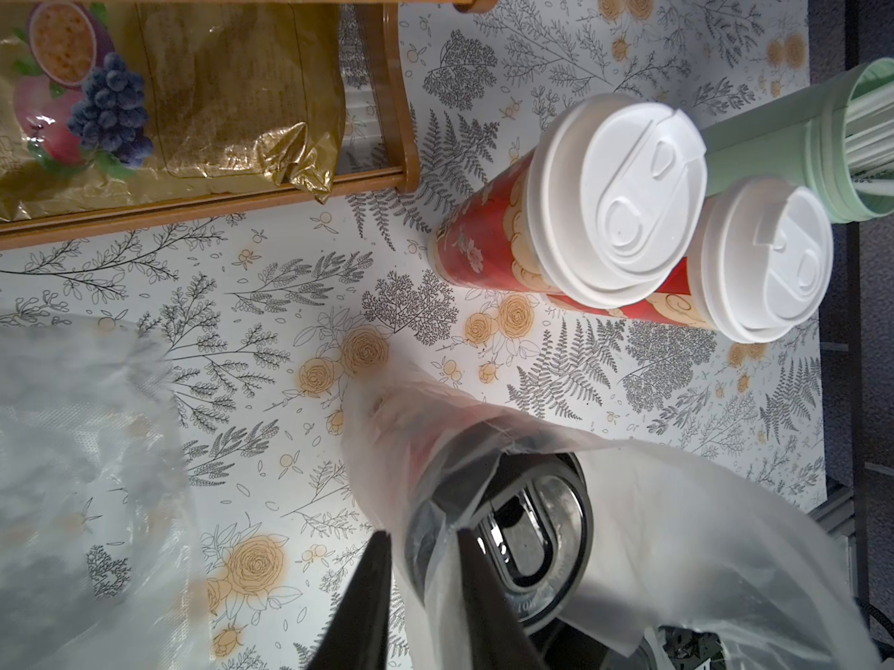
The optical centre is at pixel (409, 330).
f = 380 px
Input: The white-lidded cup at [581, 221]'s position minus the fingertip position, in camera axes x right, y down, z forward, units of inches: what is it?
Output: [2.6, -3.6, 2.2]
